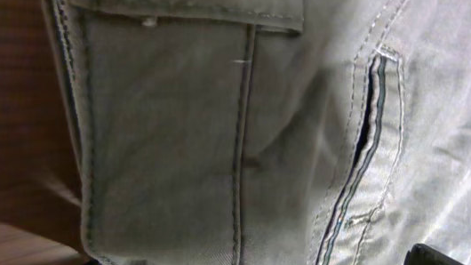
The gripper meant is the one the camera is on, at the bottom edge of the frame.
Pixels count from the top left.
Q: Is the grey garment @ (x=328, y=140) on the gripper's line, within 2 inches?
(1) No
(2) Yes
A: 2
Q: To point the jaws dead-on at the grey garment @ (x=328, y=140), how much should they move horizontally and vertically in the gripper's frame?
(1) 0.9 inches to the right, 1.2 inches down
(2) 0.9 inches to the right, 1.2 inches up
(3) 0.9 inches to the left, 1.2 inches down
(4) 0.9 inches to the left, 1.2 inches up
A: 2
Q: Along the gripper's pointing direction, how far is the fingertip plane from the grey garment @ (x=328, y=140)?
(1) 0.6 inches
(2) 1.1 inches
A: 2
